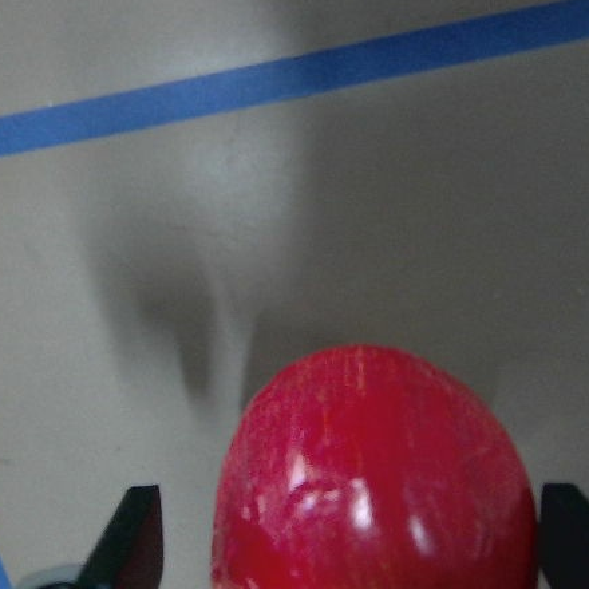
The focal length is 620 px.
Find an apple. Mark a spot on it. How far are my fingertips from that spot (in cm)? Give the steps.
Where the fingertips would meet: at (353, 492), depth ≈ 16.0 cm
Apple: at (375, 467), depth ≈ 13.0 cm
Ahead = object depth − fingertip depth = 13.0 − 16.0 = -3.0 cm
Right of the fingertips ≈ 0.2 cm
Down from the fingertips ≈ -1.6 cm
Straight-line distance = √(ahead² + right² + down²) = √((-3.0)² + 0.2² + (-1.6)²) = 3.4 cm
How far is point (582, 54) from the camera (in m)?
0.153
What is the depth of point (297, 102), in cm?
15.9
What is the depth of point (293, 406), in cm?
14.5
